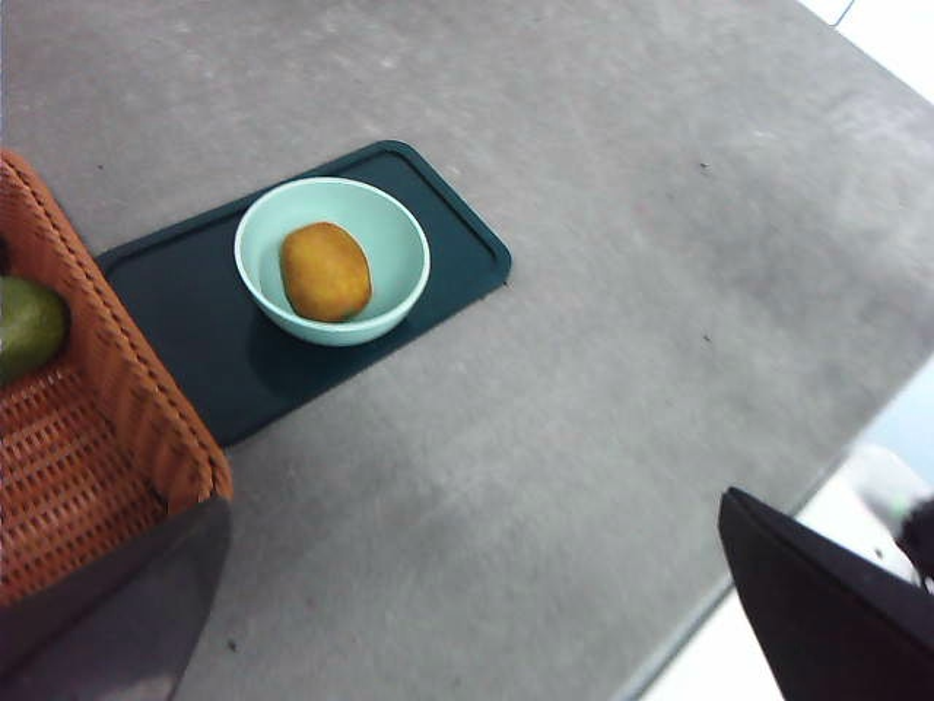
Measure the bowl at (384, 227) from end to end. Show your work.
Actual size ≈ 12.4 cm
Edges: (267, 193), (397, 323)
Apparent size = √((397 - 267)² + (323 - 193)²) = 184 px
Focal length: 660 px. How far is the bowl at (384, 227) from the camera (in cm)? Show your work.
Depth = focal length × actual size / apparent size = 660 × 12.4 / 184 = 44.5 cm
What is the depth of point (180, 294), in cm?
44.7
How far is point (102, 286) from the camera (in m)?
0.372
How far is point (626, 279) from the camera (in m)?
0.539
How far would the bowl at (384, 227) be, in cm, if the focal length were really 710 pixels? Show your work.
Depth = focal length × actual size / apparent size = 710 × 12.4 / 184 = 47.8 cm
